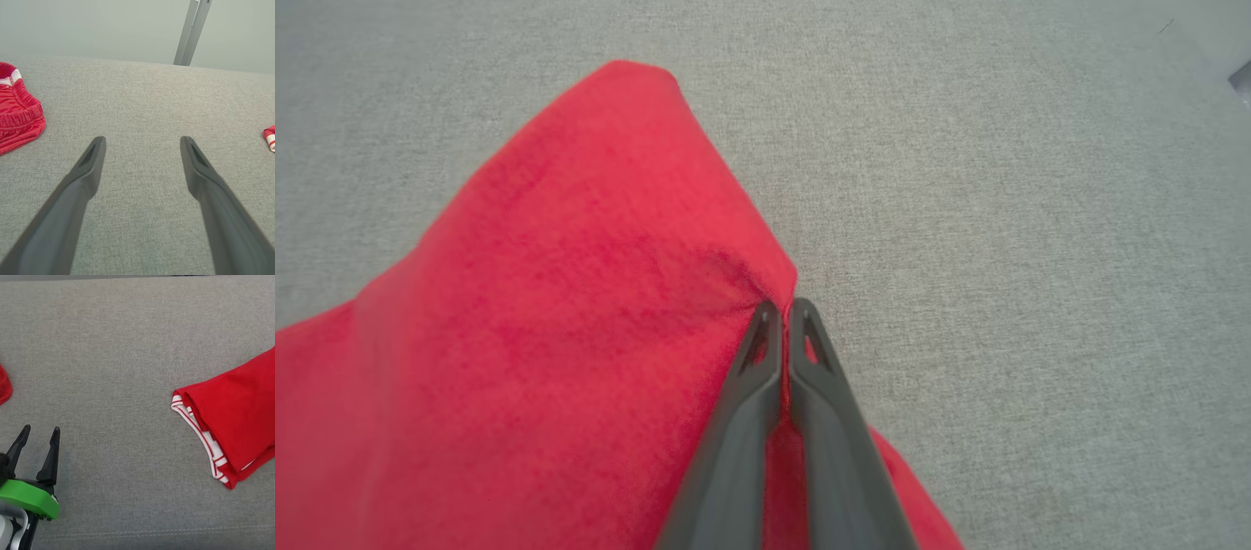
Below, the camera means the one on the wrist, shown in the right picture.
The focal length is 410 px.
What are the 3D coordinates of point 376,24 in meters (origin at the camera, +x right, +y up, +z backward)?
(-0.208, 0.135, -0.212)

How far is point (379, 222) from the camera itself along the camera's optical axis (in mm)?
162

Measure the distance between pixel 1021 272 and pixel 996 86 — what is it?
10.9cm

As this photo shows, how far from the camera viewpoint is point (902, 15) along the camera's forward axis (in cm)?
23.7

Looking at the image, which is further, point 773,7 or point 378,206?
point 773,7

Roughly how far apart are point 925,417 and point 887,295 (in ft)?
0.156

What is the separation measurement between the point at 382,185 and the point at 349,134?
0.128ft

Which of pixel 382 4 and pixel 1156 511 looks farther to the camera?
pixel 382 4

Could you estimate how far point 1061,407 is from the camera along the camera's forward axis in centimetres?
15.4

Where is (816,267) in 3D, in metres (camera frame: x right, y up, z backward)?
(0.021, 0.003, -0.166)

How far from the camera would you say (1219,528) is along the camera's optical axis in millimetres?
142

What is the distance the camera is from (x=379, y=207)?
0.165m

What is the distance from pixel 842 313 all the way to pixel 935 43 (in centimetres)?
17.2

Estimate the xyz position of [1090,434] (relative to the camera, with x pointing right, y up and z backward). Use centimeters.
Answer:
(12.5, -6.0, -15.1)

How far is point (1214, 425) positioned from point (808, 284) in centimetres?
17.6

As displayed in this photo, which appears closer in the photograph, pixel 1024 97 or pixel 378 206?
pixel 378 206

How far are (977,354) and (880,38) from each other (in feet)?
0.578

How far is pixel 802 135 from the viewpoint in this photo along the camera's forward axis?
19.2 cm

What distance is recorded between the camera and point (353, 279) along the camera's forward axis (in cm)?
15.3

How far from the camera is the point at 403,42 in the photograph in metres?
0.205

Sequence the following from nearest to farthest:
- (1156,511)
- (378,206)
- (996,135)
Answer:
(1156,511), (378,206), (996,135)

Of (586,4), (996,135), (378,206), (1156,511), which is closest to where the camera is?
(1156,511)

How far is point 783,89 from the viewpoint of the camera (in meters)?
0.203
